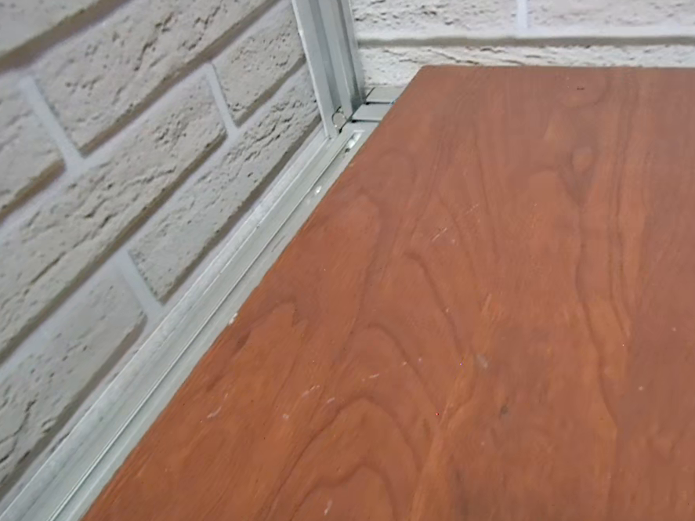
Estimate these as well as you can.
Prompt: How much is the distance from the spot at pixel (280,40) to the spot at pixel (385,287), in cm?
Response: 25.0 cm.

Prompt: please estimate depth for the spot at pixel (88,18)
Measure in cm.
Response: 30.3 cm.

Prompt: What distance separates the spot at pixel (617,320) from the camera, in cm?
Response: 21.9 cm.

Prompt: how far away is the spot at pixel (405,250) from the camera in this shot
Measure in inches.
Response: 11.4 in.

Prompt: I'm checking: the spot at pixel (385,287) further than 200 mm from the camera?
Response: Yes.

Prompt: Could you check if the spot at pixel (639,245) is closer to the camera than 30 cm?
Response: Yes.

